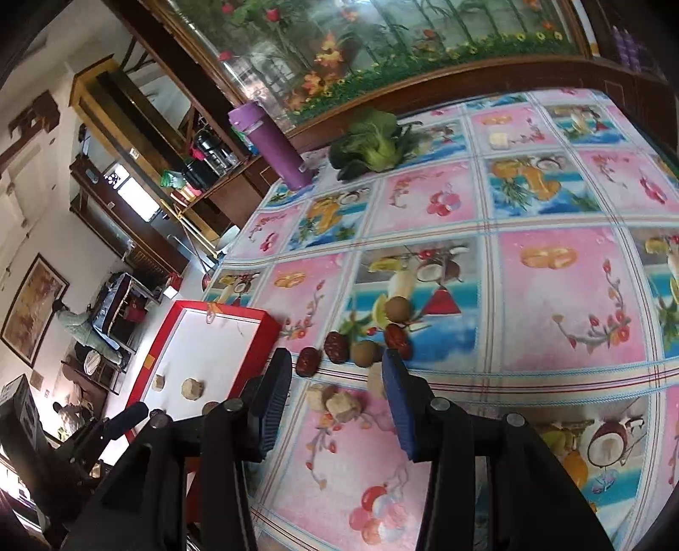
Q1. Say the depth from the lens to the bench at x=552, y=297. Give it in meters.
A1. 0.146 meters.

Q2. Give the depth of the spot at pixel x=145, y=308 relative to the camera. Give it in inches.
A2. 130.4 inches.

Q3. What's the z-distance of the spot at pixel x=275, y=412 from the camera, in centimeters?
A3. 8.5 centimeters.

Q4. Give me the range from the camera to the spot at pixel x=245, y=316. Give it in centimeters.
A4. 30.7 centimeters.

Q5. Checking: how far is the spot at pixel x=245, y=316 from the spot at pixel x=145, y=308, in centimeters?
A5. 418.2 centimeters.

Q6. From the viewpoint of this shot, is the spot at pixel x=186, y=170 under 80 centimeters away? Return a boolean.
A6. False

